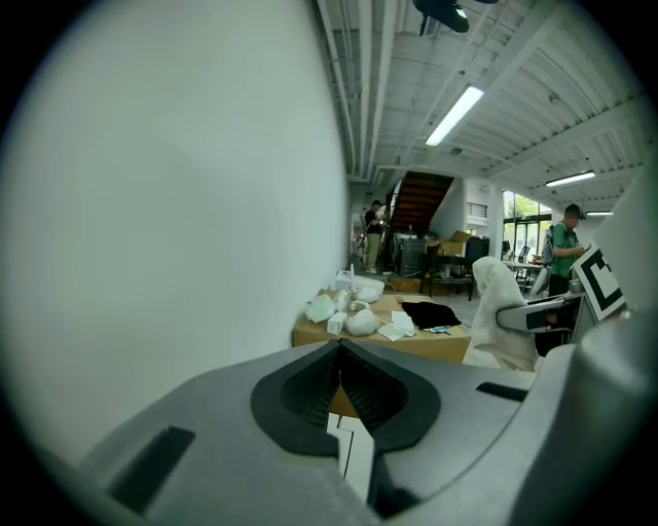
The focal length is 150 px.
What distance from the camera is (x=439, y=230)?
3938 mm

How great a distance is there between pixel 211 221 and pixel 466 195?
14.772 ft

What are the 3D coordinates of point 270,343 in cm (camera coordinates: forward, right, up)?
(48.1, -21.5, -27.8)

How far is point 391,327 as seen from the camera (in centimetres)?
61.0

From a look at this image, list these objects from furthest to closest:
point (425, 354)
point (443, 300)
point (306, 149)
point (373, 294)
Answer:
point (443, 300) → point (373, 294) → point (306, 149) → point (425, 354)

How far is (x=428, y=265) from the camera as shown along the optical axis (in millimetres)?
3004

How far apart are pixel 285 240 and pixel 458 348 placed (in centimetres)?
86.4

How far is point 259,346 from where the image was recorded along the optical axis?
0.416 meters

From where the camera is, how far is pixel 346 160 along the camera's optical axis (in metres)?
2.718

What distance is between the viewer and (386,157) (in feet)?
8.964

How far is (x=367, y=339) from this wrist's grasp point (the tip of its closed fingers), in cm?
54.0

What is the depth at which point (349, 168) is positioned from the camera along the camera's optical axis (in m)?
3.010

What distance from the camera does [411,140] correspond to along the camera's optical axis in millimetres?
2088

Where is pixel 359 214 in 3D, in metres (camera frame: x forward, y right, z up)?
(4.901, 0.843, 1.597)

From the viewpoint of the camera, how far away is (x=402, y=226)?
14.773ft

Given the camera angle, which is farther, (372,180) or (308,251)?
(372,180)

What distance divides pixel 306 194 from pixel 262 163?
0.411 metres

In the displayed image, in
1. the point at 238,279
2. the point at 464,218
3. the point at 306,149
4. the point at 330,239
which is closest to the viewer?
the point at 238,279

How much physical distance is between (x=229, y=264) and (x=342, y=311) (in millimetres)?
616

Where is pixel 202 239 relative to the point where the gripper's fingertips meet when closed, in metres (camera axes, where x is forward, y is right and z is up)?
(0.118, -0.241, 0.095)

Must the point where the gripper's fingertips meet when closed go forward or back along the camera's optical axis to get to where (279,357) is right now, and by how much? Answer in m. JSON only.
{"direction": "back", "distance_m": 0.029}

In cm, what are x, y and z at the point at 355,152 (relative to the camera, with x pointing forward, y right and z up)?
(231.4, 37.1, 188.7)

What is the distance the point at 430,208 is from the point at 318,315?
15.428ft

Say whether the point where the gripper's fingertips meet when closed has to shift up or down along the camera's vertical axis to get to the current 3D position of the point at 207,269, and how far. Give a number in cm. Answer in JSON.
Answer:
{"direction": "up", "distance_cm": 4.1}

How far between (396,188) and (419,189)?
25.58 inches

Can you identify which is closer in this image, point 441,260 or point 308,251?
point 308,251

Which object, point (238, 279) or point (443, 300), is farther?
point (443, 300)
